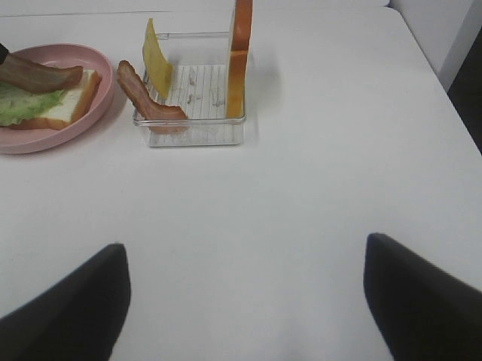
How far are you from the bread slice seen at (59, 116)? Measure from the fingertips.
That's about 43.7 cm.

